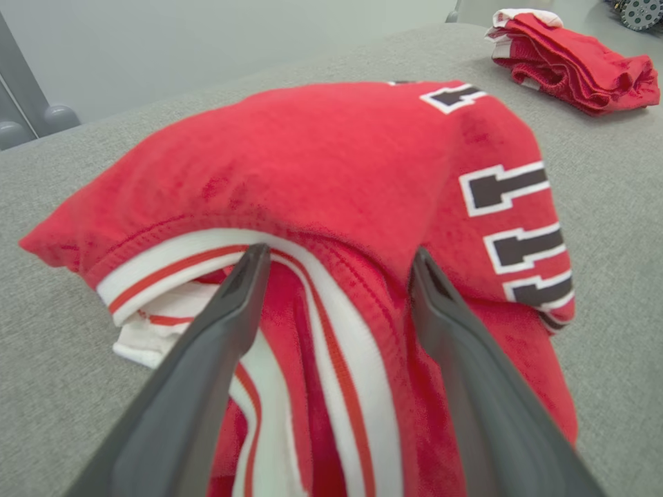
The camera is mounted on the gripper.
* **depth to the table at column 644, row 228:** 24.0 cm.
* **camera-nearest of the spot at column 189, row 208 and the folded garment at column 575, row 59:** The spot at column 189, row 208.
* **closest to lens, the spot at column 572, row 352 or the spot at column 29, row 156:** The spot at column 572, row 352.
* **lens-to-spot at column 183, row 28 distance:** 49.8 cm.
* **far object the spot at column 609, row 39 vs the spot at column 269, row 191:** The spot at column 609, row 39.
